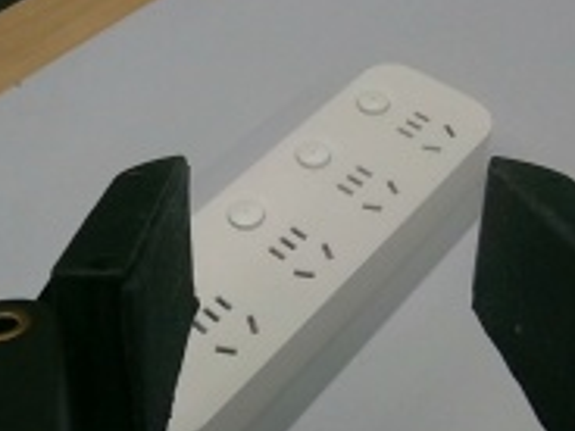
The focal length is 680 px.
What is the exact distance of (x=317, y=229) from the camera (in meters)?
0.272

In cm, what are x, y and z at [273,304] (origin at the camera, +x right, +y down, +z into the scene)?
(-0.5, 3.3, 25.2)

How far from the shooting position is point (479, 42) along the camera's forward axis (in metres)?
0.388

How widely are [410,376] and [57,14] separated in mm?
343

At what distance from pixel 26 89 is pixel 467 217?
0.253m

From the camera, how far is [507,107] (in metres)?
0.354

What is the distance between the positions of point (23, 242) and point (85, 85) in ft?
0.359

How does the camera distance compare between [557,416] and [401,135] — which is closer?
[557,416]

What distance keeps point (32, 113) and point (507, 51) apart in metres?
0.265

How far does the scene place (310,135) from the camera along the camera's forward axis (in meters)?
0.305

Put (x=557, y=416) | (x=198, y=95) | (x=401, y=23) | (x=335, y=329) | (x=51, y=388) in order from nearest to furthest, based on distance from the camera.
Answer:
1. (x=51, y=388)
2. (x=557, y=416)
3. (x=335, y=329)
4. (x=198, y=95)
5. (x=401, y=23)

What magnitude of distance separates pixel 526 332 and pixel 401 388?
0.173 meters

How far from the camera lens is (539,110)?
1.150 feet

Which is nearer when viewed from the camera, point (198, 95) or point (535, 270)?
point (535, 270)

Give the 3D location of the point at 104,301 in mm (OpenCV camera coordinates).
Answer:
(-21, 10, 77)

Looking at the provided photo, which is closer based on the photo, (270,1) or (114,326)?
(114,326)

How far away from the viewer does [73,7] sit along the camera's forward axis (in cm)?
46.2

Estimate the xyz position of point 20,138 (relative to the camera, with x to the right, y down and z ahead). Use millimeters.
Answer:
(-142, -40, 361)

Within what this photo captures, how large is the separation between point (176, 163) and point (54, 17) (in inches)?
15.40

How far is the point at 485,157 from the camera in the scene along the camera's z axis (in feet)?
1.090

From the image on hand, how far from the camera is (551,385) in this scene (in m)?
0.087

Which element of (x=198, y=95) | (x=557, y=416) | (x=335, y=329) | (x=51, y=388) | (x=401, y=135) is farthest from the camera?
(x=198, y=95)

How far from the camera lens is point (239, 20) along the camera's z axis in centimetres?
41.4
